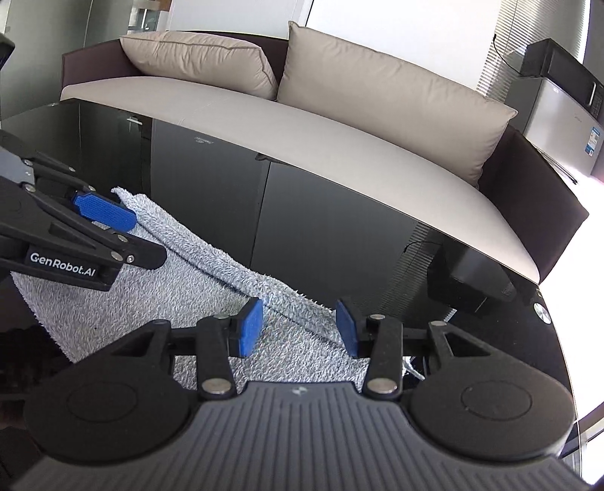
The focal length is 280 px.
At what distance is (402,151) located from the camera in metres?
0.883

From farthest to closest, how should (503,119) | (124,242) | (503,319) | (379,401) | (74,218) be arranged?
(503,119) > (503,319) > (124,242) > (74,218) > (379,401)

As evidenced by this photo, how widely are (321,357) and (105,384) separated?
0.115m

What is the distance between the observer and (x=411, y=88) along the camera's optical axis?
853 mm

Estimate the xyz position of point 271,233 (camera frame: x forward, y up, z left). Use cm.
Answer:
(25.6, 0.6, 2.6)

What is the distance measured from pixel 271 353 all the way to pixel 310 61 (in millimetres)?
1112

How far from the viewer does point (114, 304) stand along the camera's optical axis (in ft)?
0.437

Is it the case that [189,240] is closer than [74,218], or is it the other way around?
[74,218]

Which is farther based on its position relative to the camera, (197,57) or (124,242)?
(197,57)

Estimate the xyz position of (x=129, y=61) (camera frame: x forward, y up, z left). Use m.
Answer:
(1.145, 1.024, 0.974)

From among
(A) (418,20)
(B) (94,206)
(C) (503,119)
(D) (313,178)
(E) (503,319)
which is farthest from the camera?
(A) (418,20)

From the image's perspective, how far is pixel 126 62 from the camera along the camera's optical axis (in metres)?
1.128

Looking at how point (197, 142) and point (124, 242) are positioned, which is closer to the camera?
point (124, 242)

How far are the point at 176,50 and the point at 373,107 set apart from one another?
944 millimetres

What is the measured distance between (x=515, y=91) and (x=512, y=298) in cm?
148.5

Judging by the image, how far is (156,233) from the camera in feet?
0.679

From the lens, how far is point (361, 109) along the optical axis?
0.951 m

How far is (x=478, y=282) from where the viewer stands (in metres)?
0.280

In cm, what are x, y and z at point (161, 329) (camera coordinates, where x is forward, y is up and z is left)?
(8.2, -3.0, 4.6)

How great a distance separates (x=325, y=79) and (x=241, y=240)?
0.957 metres

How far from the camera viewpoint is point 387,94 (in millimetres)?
889

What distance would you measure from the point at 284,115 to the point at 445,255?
719mm

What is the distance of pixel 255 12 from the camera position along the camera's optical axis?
3.757 feet
